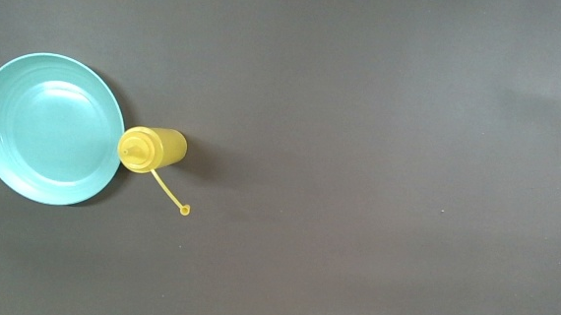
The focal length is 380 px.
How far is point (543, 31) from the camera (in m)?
0.49
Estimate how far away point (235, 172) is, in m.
0.53
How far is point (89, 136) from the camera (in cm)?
52.3
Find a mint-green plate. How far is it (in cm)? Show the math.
Location: (49, 117)
Opposite edges: (50, 53), (50, 203)
Size in the image = 203 - 53 = 150 px
Actual size ≈ 19.8 cm
Distance from the camera = focal length * actual size / size in the image = 380 * 19.8 / 150 = 50.2 cm
